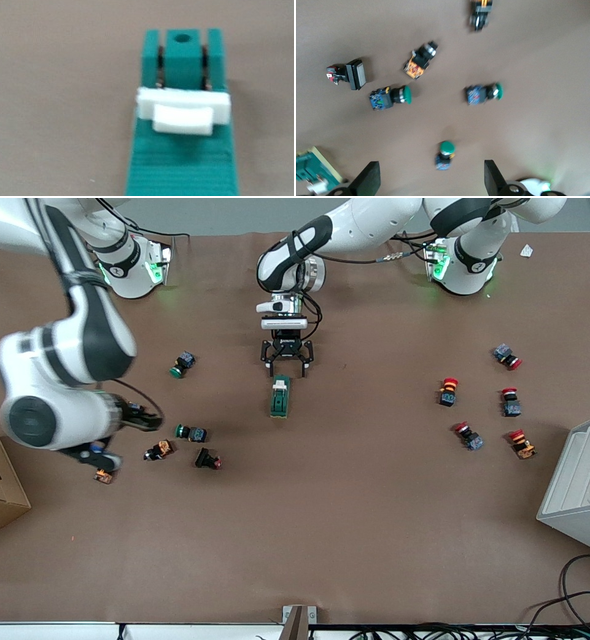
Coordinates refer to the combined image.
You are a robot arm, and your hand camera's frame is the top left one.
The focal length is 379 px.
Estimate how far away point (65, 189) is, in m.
0.185
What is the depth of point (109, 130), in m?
0.216
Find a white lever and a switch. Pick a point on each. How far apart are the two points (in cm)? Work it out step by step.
White lever: pixel (184, 113), depth ≈ 16.5 cm
Switch: pixel (184, 146), depth ≈ 16.0 cm
Gap across the image ≈ 1.4 cm
Depth gap = 16.5 − 16.0 = 0.5 cm
Total distance = √(gap across the image² + depth gap²) = √(1.4² + 0.5²) = 1.5 cm
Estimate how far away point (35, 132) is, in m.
0.218
